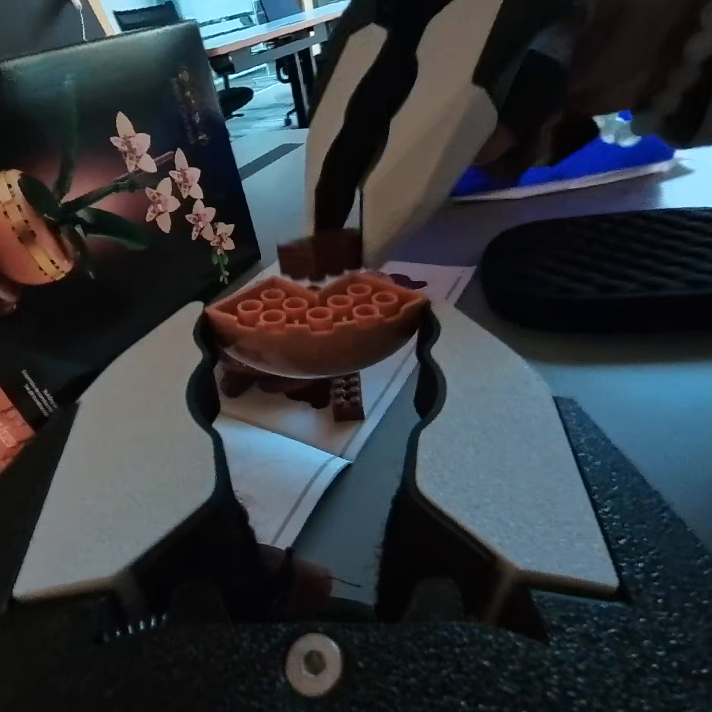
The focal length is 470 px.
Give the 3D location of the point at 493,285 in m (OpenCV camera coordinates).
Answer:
(0.088, -0.048, 0.320)

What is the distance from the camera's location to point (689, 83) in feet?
0.611

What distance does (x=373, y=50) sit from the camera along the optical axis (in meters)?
0.160

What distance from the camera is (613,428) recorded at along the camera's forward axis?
0.763 ft

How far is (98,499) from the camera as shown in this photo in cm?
7.0

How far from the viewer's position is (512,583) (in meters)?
0.065

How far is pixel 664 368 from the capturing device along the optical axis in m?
0.259

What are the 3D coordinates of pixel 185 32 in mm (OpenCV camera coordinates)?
(-119, -224, 307)

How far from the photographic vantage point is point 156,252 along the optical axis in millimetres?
322

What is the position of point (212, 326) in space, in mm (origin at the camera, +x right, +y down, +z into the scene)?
(-37, -8, 117)

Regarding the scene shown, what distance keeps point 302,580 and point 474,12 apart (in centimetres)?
20.1

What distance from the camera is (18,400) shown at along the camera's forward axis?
25.8 centimetres

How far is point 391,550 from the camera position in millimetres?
196
